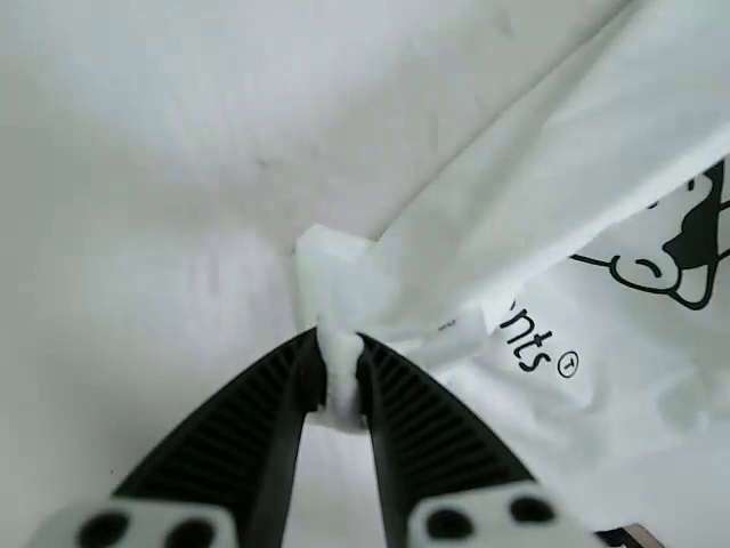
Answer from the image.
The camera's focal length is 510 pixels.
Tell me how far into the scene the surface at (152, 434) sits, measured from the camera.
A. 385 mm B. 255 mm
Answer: B
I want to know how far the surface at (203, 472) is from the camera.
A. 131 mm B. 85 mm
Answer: B
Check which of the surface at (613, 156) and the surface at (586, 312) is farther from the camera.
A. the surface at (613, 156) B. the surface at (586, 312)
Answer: B
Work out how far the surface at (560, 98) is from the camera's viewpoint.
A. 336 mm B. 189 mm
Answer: B
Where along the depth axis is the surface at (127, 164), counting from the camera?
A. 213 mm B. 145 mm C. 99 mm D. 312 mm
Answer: A
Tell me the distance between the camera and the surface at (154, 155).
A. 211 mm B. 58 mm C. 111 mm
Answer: A
